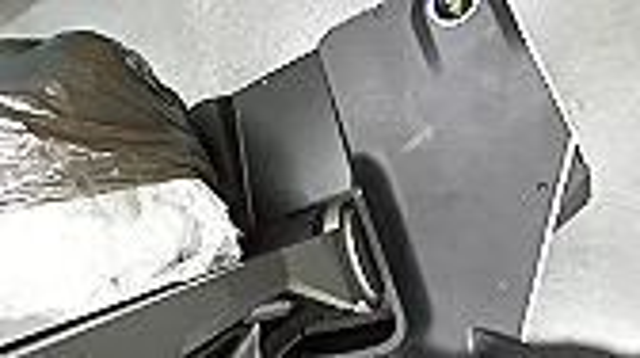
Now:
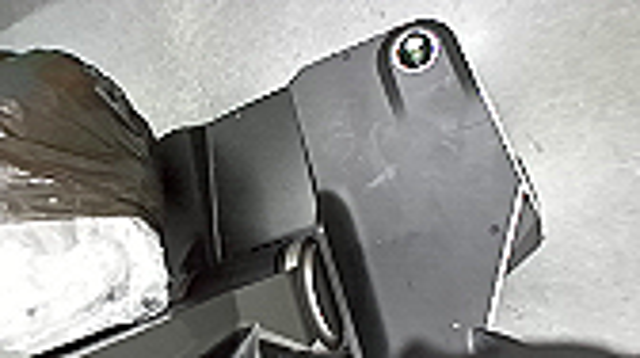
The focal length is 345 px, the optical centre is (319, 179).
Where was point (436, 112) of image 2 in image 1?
[477, 66]
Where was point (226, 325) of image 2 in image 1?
[278, 281]
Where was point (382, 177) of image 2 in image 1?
[420, 137]
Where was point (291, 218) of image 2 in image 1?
[325, 184]
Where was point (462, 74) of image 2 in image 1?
[505, 23]
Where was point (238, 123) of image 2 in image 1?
[264, 91]
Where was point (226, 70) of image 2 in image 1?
[246, 40]
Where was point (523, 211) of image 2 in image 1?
[573, 167]
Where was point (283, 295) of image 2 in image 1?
[327, 255]
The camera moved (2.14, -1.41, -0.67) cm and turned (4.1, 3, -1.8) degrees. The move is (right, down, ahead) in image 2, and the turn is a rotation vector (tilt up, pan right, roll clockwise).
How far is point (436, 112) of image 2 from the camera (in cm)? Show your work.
In image 1: (477, 66)
Lens distortion: small
Corrected for the turn = (477, 66) rotated by (-4.1, -3, 1.8) degrees = (456, 99)
Parallax in x = 456 - 436 = 20 px
Pixels from centre = 456 - 319 = 137 px
Depth = (focal length × move right - pixels from centre × move ahead) / parallax = (345 × 2.14 - 137 × (-0.67)) / 20 = (738.3 - (-91.79)) / 20 = 830.09 / 20 = 41.5 cm
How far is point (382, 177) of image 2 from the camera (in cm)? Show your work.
In image 1: (420, 137)
Lens distortion: small
Corrected for the turn = (420, 137) rotated by (-4.1, -3, 1.8) degrees = (401, 165)
Parallax in x = 401 - 382 = 19 px
Pixels from centre = 401 - 319 = 82 px
Depth = (focal length × move right - pixels from centre × move ahead) / parallax = (345 × 2.14 - 82 × (-0.67)) / 19 = (738.3 - (-54.94)) / 19 = 793.24 / 19 = 41.7 cm
